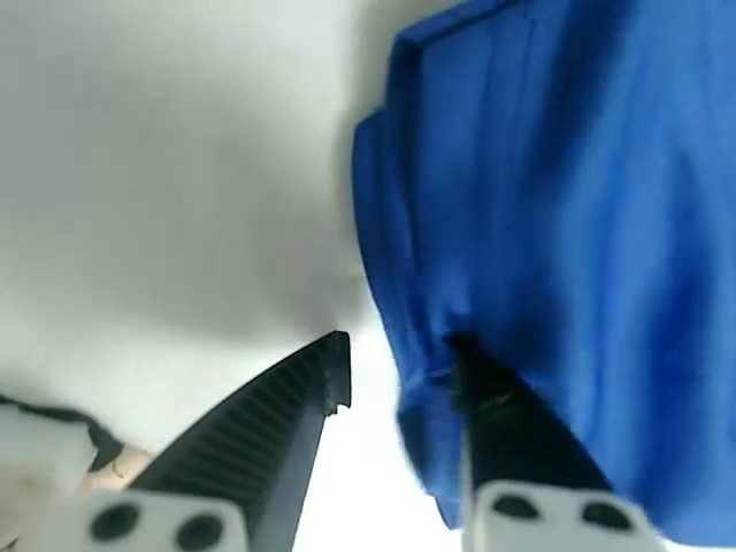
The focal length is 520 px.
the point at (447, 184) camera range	10.8 centimeters
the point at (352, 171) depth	10.6 centimeters
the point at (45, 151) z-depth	10.0 centimeters
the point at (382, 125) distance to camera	10.3 centimeters
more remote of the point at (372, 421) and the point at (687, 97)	the point at (372, 421)
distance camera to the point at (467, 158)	10.7 centimeters
